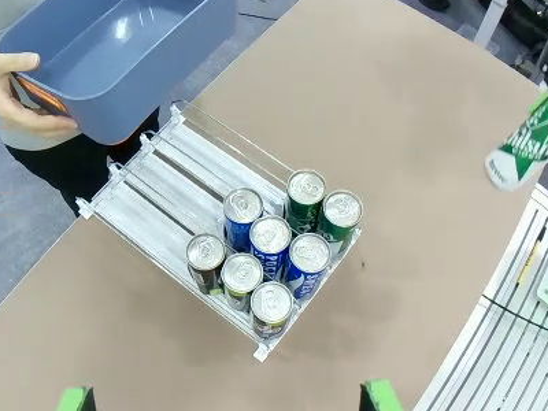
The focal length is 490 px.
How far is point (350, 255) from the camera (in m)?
0.742
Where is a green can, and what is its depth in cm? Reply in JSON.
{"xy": [304, 191], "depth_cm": 62.9}
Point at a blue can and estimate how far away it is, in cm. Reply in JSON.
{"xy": [311, 252], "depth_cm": 59.7}
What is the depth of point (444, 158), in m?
0.800
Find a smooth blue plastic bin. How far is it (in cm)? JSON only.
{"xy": [125, 30], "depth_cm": 65.6}
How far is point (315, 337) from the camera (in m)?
0.699
